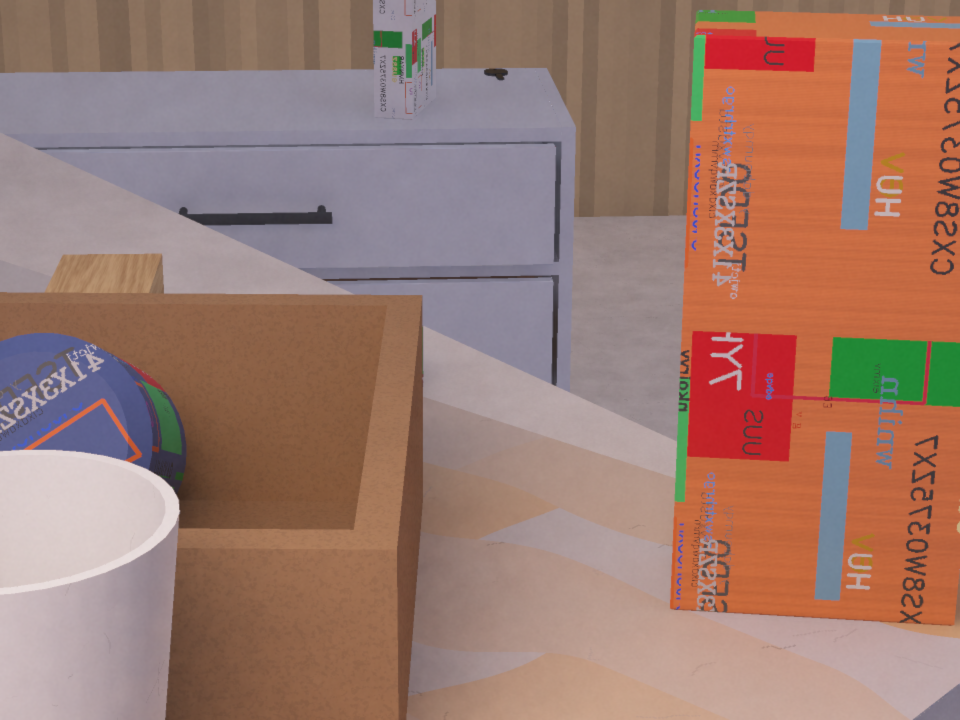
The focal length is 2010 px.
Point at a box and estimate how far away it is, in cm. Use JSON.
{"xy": [821, 320], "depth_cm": 59.2}
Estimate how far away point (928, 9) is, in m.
3.953
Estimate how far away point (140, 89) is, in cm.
204.2
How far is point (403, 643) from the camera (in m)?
0.544
